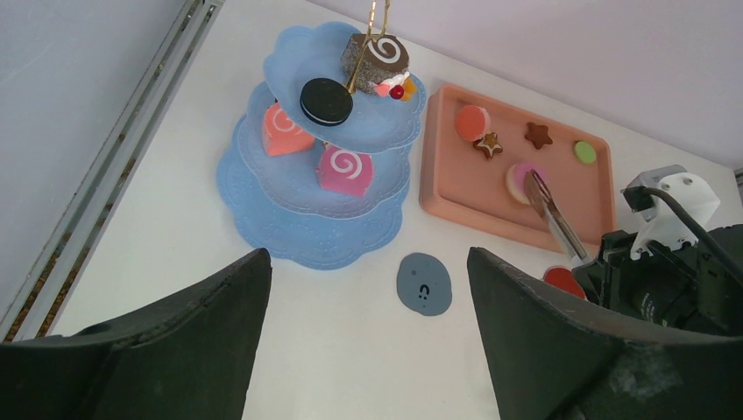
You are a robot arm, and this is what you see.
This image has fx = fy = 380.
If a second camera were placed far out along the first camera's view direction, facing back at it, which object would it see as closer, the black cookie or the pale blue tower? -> the pale blue tower
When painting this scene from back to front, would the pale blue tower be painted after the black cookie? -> no
